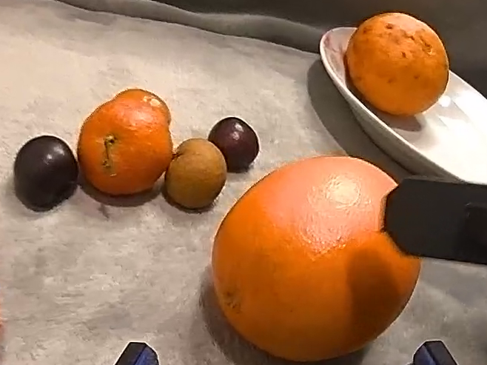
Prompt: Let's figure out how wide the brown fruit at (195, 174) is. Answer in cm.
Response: 2.3 cm.

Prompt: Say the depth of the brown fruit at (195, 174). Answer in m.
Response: 0.170 m.

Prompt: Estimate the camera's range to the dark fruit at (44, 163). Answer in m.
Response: 0.142 m.

